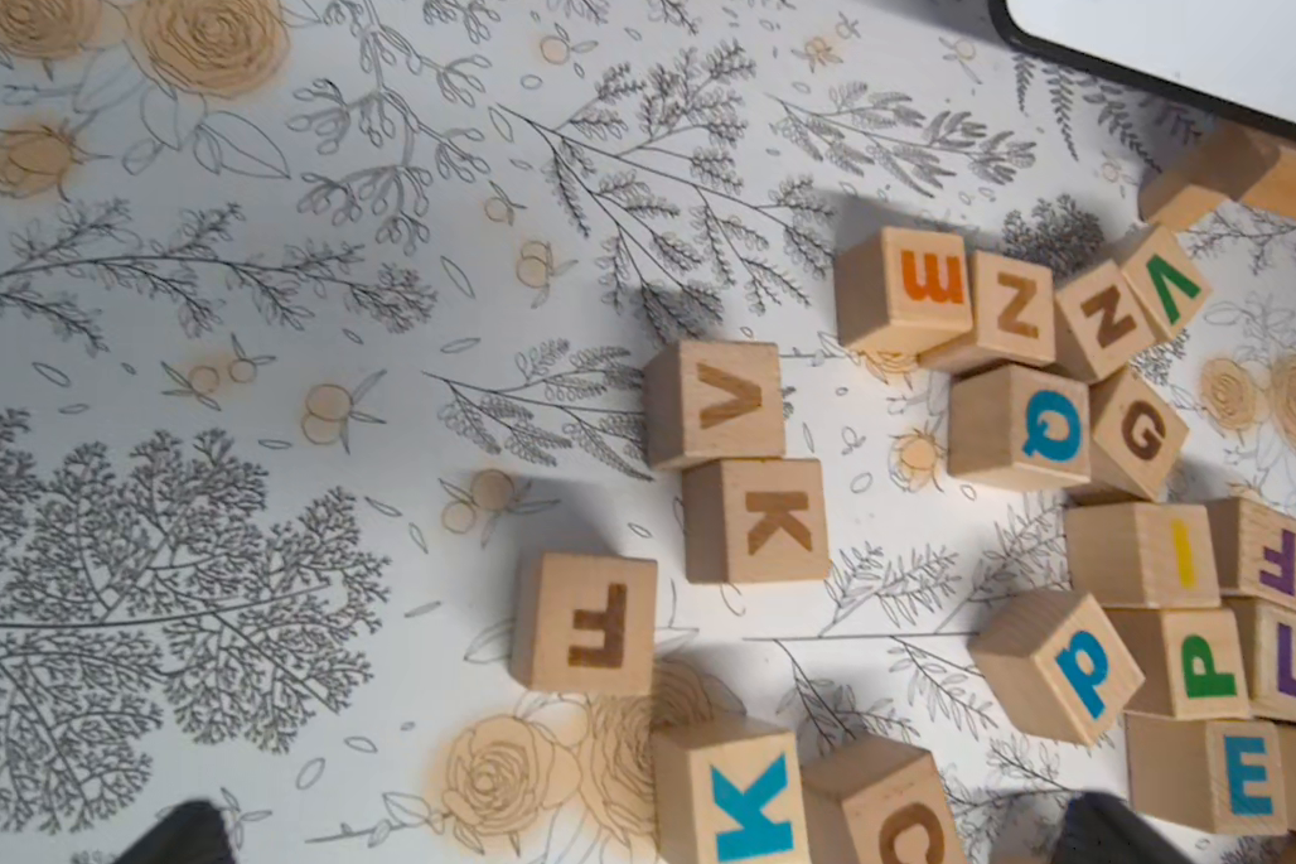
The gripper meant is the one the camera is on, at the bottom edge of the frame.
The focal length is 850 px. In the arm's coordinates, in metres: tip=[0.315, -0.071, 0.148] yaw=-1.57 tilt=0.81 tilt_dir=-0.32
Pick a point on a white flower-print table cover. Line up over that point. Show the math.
White flower-print table cover: at (121, 81)
Spot straight below the gripper: (467, 716)
Error right in the image ~ -0.100 m
Error up in the image ~ 0.150 m
Image right, in the arm's axes = (cos(yaw), sin(yaw)) = (cos(-1.57), sin(-1.57)) = (0.001, -1.000)
Image up, in the arm's axes = (-sin(yaw), cos(yaw)) = (1.000, 0.001)
Move = error right * image right + error up * image up = -0.100 * (0.001, -1.000) + 0.150 * (1.000, 0.001) = (0.150, 0.100) m
Goal = tip + move = (0.315, -0.071) + (0.150, 0.100) = (0.465, 0.029) m
Length of the move = sqrt(0.150**2 + 0.100**2) = 0.180 m
Lined up before moving (within 0.02 m)? 0.180 >= 0.02, so no
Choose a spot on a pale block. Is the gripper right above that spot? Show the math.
Pale block: at (710, 385)
Spot straight below the gripper: (467, 716)
Error right in the image ~ 0.055 m
Error up in the image ~ 0.077 m
Image right, in the arm's axes = (cos(yaw), sin(yaw)) = (cos(-1.57), sin(-1.57)) = (0.001, -1.000)
Image up, in the arm's axes = (-sin(yaw), cos(yaw)) = (1.000, 0.001)
Move = error right * image right + error up * image up = 0.055 * (0.001, -1.000) + 0.077 * (1.000, 0.001) = (0.077, -0.055) m
Goal = tip + move = (0.315, -0.071) + (0.077, -0.055) = (0.392, -0.126) m
Length of the move = sqrt(0.077**2 + (-0.055)**2) = 0.095 m
Lined up (within 0.02 m)? 0.095 >= 0.02, so no
